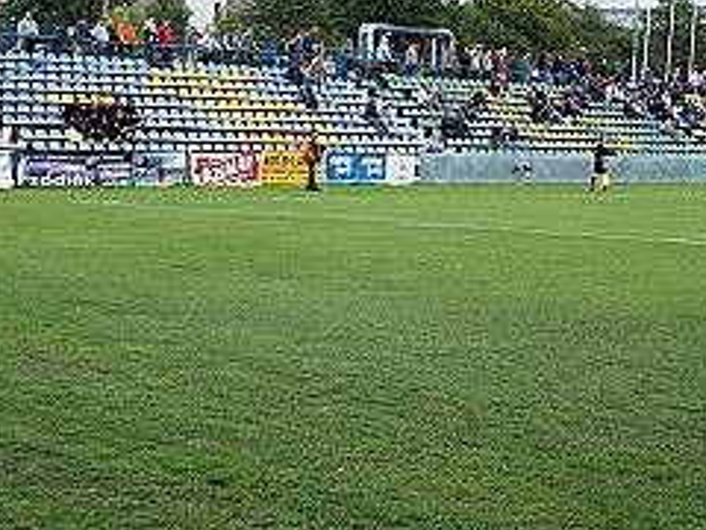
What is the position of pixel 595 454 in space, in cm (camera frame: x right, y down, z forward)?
(144, 112, 947)

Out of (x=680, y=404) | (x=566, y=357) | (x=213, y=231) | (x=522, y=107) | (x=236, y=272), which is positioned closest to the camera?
(x=680, y=404)

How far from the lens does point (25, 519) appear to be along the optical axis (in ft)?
25.3

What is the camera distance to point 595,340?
14.4 m

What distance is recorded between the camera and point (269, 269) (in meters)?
20.7

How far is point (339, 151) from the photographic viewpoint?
172 ft

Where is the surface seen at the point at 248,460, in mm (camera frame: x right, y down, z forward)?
(-596, 1112, 9088)

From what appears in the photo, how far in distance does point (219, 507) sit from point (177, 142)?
42.6 meters

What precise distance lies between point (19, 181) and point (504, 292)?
27.5 metres

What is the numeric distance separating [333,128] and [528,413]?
45029 millimetres

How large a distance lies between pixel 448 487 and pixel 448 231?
68.0 feet

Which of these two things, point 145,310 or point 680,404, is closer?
point 680,404

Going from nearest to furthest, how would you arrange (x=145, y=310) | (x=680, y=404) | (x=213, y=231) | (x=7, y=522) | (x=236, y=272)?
(x=7, y=522), (x=680, y=404), (x=145, y=310), (x=236, y=272), (x=213, y=231)

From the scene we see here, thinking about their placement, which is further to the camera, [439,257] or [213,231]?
[213,231]

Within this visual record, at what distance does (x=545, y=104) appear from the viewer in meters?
63.6

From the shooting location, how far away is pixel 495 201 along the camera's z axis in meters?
41.0

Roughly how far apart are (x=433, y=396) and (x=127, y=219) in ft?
65.3

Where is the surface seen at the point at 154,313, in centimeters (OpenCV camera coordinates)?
(-195, 48, 1563)

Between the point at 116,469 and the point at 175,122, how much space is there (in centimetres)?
4311

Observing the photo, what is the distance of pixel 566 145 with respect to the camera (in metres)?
60.8

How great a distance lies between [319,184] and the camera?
47934 millimetres

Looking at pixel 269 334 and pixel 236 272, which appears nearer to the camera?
pixel 269 334

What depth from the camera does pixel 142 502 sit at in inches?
318
